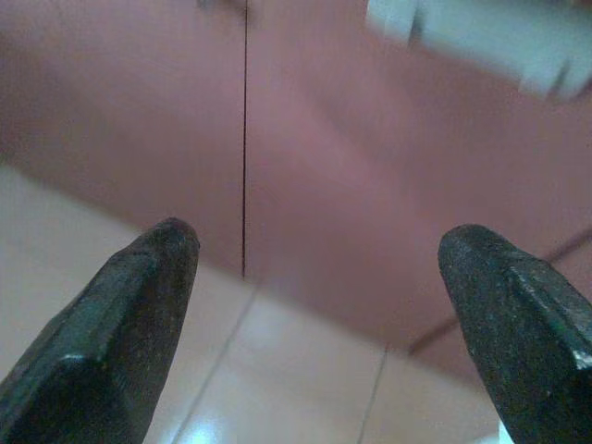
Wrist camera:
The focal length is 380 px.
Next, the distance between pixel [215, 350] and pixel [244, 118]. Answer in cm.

52.6 centimetres

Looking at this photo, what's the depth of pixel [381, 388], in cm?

74.1 centimetres

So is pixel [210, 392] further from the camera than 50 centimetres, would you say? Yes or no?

yes

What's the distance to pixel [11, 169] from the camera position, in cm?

91.0 centimetres

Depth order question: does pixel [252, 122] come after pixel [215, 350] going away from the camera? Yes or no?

no

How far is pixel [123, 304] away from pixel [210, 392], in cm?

75.2 centimetres

